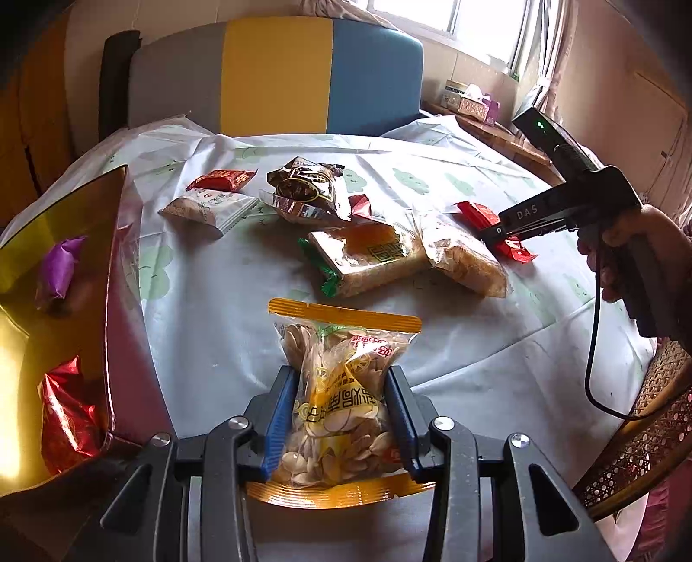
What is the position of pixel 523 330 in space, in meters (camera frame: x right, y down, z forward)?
(0.147, 0.023, 0.175)

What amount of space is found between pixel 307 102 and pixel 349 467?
99.4 cm

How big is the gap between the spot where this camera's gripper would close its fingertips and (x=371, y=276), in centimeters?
6.5

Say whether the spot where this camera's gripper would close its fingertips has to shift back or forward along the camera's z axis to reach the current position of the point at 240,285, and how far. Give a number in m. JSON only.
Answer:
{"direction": "forward", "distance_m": 0.032}

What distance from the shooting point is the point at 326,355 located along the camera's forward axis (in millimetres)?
117

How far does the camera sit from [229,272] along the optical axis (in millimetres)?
169

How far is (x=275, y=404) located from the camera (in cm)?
9.0

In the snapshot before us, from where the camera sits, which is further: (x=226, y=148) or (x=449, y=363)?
(x=226, y=148)

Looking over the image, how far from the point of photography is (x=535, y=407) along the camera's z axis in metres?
0.13

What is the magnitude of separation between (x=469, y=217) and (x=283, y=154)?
250 millimetres

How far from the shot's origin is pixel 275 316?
12.9cm

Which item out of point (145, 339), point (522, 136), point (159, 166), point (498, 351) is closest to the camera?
point (145, 339)

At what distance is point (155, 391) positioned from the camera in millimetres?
102

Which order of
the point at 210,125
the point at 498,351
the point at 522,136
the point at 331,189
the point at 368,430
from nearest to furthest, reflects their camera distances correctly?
the point at 368,430, the point at 498,351, the point at 331,189, the point at 210,125, the point at 522,136

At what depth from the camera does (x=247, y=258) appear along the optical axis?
0.18 meters

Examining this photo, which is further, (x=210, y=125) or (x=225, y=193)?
(x=210, y=125)

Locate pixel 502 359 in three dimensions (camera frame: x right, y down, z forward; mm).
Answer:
(112, 39, 155)

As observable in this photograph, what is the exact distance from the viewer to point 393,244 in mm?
183

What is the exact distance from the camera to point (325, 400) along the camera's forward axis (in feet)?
0.34

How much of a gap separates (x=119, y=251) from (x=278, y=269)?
0.349ft

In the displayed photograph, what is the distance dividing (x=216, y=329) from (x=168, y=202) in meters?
0.17

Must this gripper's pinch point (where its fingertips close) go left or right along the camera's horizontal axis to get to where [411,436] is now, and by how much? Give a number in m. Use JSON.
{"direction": "right", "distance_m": 0.023}

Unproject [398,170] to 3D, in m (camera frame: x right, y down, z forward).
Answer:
(0.082, -0.182, 0.331)

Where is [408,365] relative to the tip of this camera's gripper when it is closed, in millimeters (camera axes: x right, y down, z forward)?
(39, 1, 14)

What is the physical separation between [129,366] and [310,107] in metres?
0.96

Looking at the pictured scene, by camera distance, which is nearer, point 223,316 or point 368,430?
point 368,430

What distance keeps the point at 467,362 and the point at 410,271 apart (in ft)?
0.25
